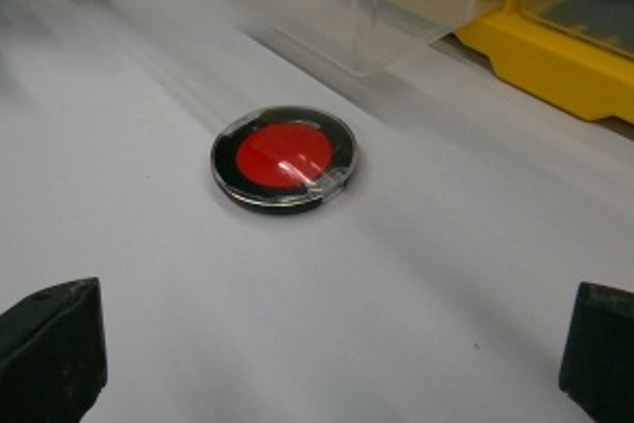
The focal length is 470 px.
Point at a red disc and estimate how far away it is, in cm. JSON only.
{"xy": [284, 155], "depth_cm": 19.6}
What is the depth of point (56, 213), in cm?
19.5
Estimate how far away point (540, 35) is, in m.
0.209
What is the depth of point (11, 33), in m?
0.300
